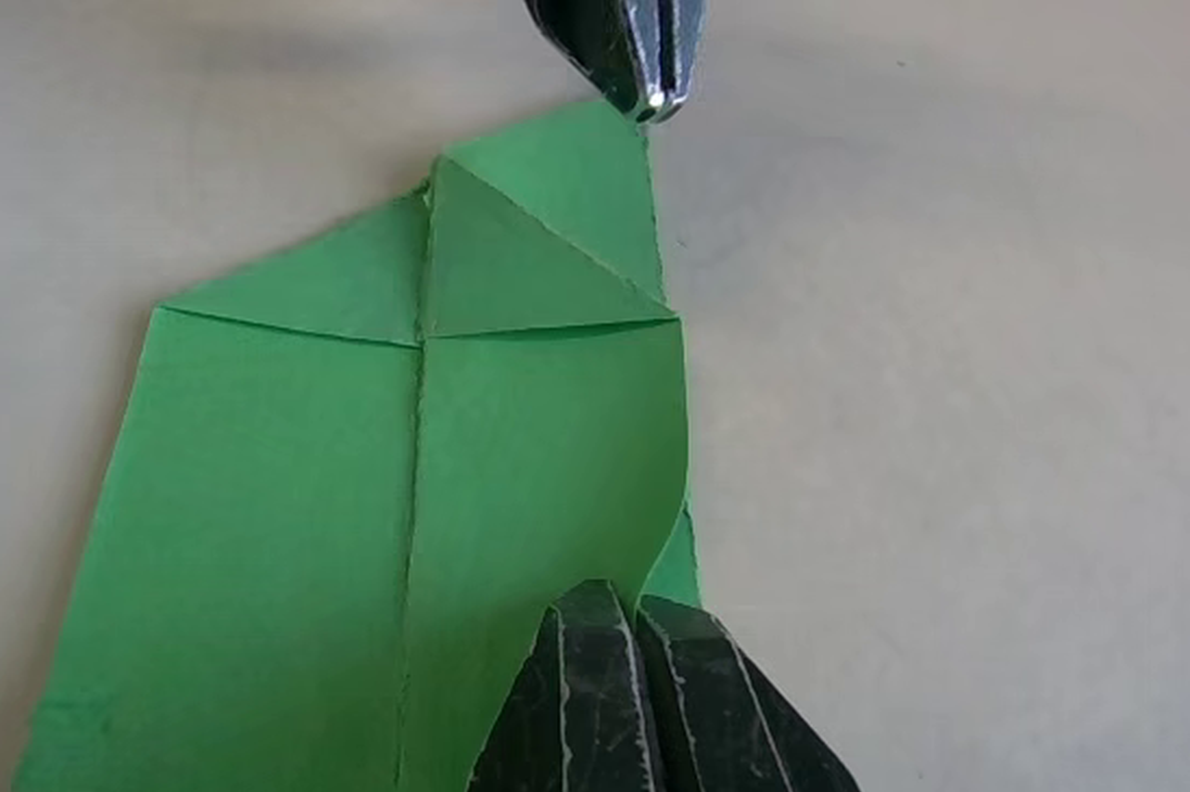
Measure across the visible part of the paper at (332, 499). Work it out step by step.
Real size ≈ 7.2 cm
Opposite edges: (119, 436), (637, 591)
Apparent size = √((637 - 119)² + (591 - 436)²) = 541 px
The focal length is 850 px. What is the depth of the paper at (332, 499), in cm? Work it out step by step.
Distance from the camera = focal length · real size / apparent size = 850 · 7.2 / 541 = 11.3 cm
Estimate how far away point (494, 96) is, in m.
0.159
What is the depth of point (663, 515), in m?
0.119
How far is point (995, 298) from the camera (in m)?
0.160
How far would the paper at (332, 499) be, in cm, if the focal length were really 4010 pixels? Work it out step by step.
Distance from the camera = focal length · real size / apparent size = 4010 · 7.2 / 541 = 53.4 cm
